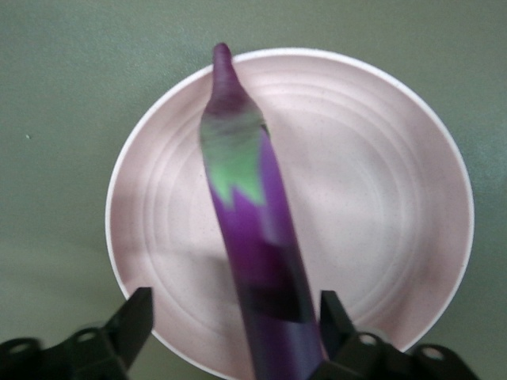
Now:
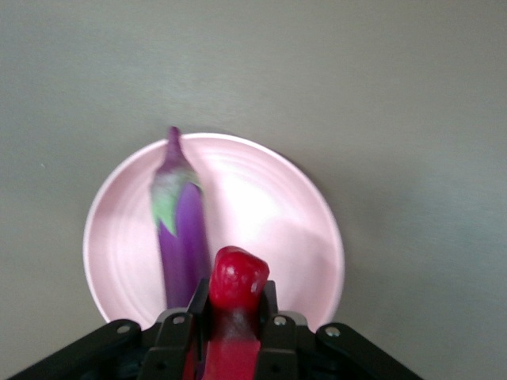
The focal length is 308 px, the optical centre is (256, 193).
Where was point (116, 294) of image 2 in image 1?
[159, 296]
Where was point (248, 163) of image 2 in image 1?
[327, 93]
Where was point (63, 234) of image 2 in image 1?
[74, 227]
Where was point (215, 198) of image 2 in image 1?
[280, 151]
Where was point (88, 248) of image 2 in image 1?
[114, 241]
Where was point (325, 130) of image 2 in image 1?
[430, 32]
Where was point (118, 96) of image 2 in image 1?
[120, 18]
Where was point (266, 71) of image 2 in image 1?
out of view
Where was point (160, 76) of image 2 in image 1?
out of view
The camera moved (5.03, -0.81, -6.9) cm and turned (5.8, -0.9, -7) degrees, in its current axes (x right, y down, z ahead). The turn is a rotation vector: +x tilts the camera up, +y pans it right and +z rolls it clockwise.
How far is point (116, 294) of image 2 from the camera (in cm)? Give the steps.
Match in image 1: (159, 296)
Lens distortion: small
With the camera's turn undone = (159, 296) rotated by (-5.8, 0.9, 7) degrees = (147, 318)
Shift in x = 147 − 116 = 31 px
Pixels from centre = 147 − 256 = -109 px
Depth = (focal length × move right − pixels from centre × move ahead) ÷ shift = (308 × 5.03 − (-109) × (-6.9)) ÷ 31 = (1549.24 − 752.1) ÷ 31 = 797.14 ÷ 31 = 25.7 cm
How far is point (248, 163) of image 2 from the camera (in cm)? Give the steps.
Match in image 1: (327, 93)
Lens distortion: small
With the camera's turn undone = (327, 93) rotated by (-5.8, 0.9, 7) degrees = (340, 135)
Shift in x = 340 − 248 = 92 px
Pixels from centre = 340 − 256 = 84 px
Depth = (focal length × move right − pixels from centre × move ahead) ÷ shift = (308 × 5.03 − 84 × (-6.9)) ÷ 92 = (1549.24 − (-579.6)) ÷ 92 = 2128.84 ÷ 92 = 23.1 cm
